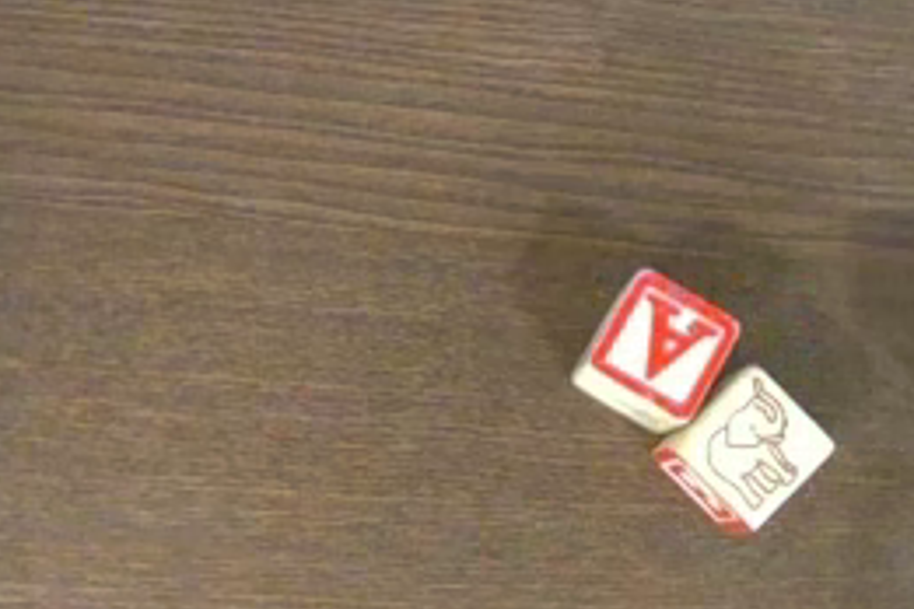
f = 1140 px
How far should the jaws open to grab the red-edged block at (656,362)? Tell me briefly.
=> Maybe 3.1 cm.
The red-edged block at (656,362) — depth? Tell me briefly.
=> 28.6 cm from the camera.
